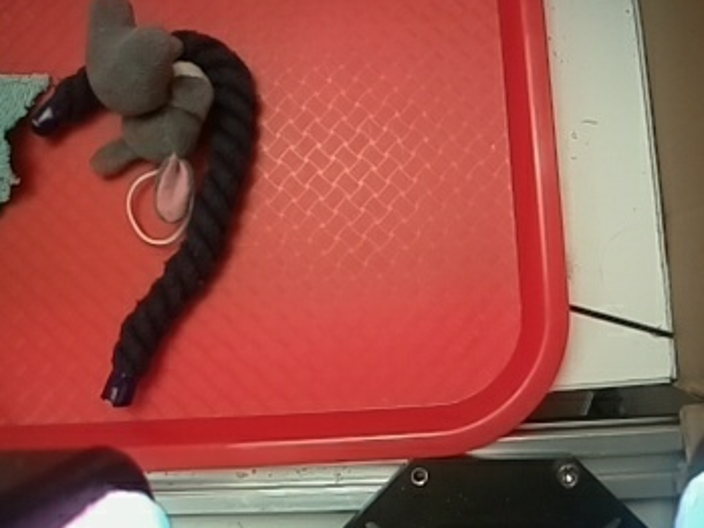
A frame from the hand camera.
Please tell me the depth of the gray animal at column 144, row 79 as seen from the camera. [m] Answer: 0.294 m.
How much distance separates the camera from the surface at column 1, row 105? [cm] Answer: 33.2 cm.
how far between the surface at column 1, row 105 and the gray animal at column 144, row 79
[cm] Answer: 9.1 cm.
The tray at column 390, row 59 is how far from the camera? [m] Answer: 0.324 m.
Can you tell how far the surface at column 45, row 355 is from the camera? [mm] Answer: 328 mm.
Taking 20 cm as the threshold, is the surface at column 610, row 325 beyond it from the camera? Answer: Yes.
